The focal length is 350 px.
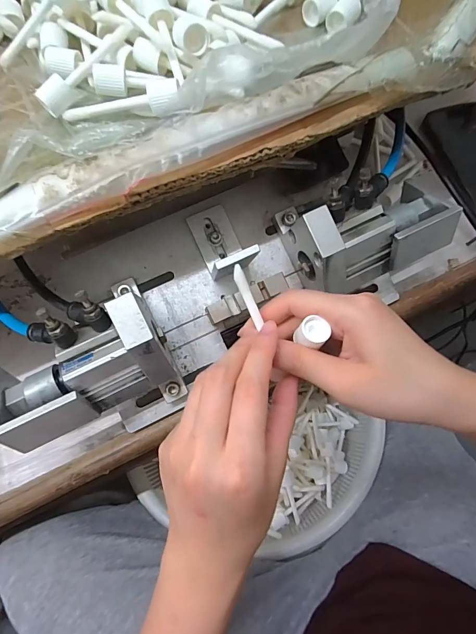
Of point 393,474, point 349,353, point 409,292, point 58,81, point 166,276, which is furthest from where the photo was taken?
point 393,474

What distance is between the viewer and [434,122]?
0.419m

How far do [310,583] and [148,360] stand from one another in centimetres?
32.5

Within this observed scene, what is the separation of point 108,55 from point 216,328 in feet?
0.717

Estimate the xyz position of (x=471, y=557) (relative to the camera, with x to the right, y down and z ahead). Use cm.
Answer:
(24.3, 25.0, 36.6)

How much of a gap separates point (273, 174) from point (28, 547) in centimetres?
42.0

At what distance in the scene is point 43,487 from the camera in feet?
0.991

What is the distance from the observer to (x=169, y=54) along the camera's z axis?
0.790ft

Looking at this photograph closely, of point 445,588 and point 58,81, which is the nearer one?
point 58,81

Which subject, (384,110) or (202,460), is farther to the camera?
(384,110)

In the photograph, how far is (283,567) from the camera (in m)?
0.402

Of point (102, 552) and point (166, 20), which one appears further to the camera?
point (102, 552)

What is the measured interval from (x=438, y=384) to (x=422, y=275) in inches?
8.24

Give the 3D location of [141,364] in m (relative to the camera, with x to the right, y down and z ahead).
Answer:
(-0.070, 0.034, 0.255)

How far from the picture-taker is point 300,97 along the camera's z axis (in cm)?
23.1

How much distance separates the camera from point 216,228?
31.4 centimetres

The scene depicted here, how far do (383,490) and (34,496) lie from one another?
0.383 meters

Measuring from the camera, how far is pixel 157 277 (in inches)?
12.28

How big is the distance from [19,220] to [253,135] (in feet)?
0.513

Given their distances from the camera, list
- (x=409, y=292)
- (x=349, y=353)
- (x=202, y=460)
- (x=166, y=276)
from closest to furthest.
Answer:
(x=202, y=460), (x=349, y=353), (x=166, y=276), (x=409, y=292)

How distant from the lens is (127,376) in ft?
0.863

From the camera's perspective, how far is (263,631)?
0.347 meters

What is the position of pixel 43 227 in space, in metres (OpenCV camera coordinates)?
(-0.120, -0.055, 0.217)
